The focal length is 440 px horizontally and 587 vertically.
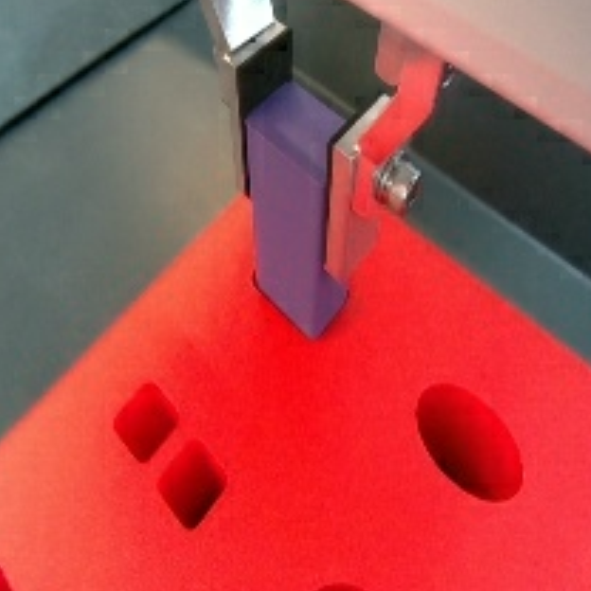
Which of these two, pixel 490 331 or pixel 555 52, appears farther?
pixel 490 331

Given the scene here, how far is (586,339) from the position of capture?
0.736 feet

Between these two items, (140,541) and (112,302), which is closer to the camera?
(140,541)

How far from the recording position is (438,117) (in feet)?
0.867

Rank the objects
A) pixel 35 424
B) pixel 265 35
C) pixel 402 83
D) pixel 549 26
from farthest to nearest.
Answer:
pixel 35 424
pixel 265 35
pixel 402 83
pixel 549 26

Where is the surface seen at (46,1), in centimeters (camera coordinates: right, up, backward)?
(-17.9, 15.9, -31.2)

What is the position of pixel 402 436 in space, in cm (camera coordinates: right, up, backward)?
(3.6, -3.6, -15.2)

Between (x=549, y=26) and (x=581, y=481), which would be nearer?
(x=549, y=26)

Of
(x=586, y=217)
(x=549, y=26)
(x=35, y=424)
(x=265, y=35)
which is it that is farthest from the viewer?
(x=586, y=217)

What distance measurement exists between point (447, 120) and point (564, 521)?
0.178m

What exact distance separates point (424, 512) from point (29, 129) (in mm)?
310

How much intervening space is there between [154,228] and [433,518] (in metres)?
0.192

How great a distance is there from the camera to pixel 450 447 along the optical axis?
0.585ft

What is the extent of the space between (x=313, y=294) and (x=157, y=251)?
131 mm

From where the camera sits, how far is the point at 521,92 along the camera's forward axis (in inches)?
2.71

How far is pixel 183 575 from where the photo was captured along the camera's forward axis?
13.3 centimetres

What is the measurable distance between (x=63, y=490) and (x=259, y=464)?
6.6 cm

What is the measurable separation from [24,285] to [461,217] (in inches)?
9.89

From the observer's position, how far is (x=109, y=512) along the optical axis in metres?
0.141

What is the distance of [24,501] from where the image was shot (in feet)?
0.469

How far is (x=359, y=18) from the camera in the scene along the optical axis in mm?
286

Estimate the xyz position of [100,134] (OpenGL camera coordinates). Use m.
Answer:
(-0.132, 0.082, -0.296)

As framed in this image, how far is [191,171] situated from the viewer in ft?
0.917
